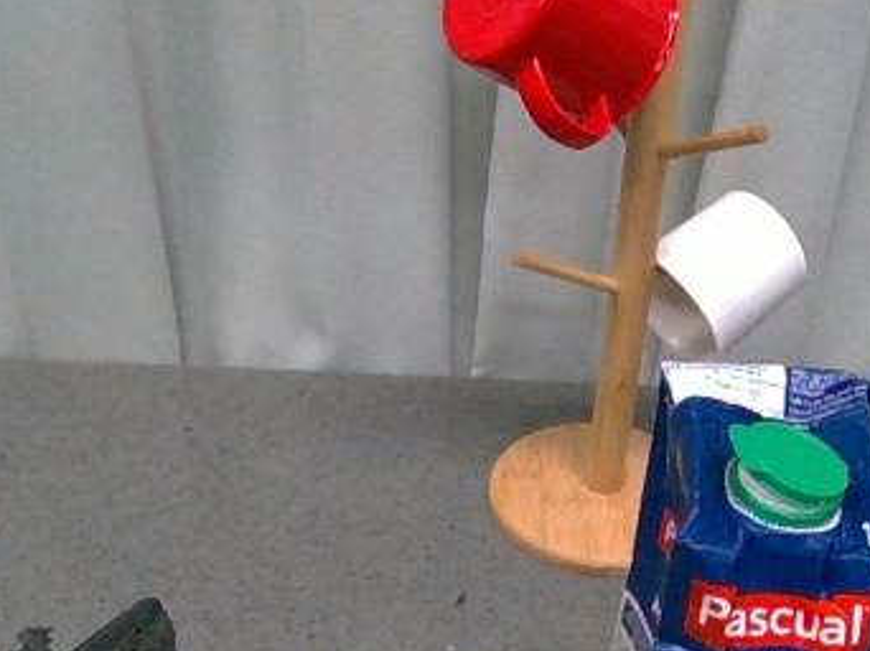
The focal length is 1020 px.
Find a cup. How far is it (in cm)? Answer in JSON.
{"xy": [728, 265], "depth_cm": 50.4}
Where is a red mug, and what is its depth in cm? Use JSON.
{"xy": [558, 11], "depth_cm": 37.7}
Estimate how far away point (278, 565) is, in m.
0.53
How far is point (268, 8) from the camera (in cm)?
57.5
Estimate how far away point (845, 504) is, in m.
0.28
